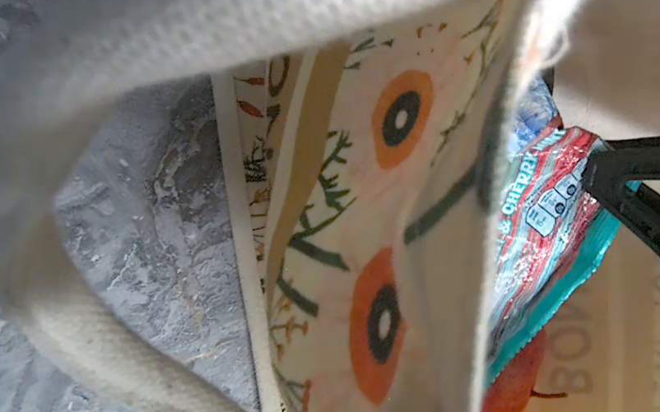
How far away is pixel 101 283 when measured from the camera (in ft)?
0.990

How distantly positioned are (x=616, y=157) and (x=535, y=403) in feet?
0.468

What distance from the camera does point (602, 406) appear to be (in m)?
0.246

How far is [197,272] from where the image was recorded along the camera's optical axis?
317 mm

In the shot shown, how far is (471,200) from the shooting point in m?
0.076

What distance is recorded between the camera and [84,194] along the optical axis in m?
0.300

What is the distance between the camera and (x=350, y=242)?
0.145 m

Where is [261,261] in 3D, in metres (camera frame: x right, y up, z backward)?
(-0.034, -0.029, -0.326)

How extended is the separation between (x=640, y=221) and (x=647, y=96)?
88 mm

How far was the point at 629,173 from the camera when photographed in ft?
0.613

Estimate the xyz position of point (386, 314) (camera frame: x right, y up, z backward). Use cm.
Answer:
(1.3, -2.2, -12.1)

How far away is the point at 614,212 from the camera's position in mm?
192

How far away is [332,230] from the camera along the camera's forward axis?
0.504ft

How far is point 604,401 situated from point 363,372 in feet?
0.605

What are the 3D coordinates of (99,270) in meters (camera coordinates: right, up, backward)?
(-0.105, -0.029, -0.302)
